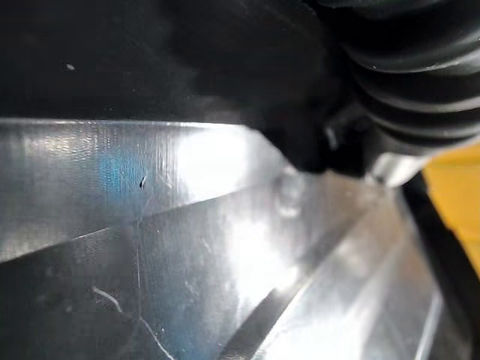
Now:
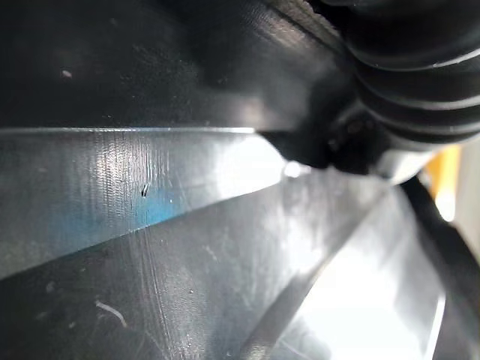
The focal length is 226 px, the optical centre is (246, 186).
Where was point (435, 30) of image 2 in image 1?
on the gripper
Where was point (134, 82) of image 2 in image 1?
on the gripper
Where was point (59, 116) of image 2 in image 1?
moved
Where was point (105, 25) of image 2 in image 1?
on the gripper
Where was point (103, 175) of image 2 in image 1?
moved
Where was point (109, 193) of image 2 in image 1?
moved
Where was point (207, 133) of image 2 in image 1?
moved
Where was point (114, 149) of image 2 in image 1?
moved
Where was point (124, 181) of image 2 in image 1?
moved
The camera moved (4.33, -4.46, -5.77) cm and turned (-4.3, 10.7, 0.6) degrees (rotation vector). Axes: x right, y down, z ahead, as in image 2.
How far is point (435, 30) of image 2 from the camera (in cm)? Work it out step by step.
Match in image 1: it moves with the camera, so can't triangulate
Estimated depth ≈ 8.3 cm
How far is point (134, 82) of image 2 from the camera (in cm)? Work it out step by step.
Match in image 1: it moves with the camera, so can't triangulate
Estimated depth ≈ 9.4 cm
